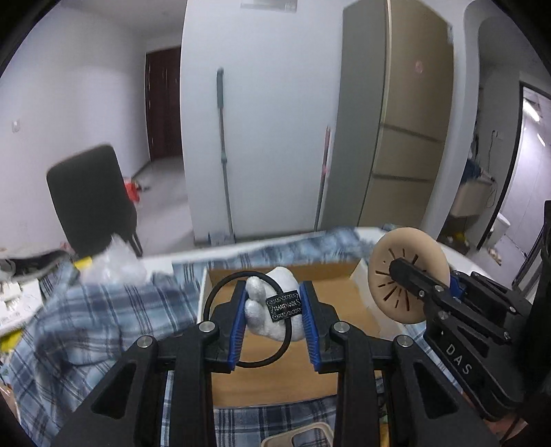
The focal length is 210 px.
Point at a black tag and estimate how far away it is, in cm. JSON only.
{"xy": [282, 306], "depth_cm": 10.3}
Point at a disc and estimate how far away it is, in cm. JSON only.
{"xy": [410, 244], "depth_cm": 14.0}
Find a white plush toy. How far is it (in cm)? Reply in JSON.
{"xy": [259, 320], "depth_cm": 10.2}
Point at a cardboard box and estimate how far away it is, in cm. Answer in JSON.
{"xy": [291, 379], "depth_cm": 19.8}
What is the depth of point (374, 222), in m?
1.087
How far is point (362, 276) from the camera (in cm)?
31.1
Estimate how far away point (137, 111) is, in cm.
250.1
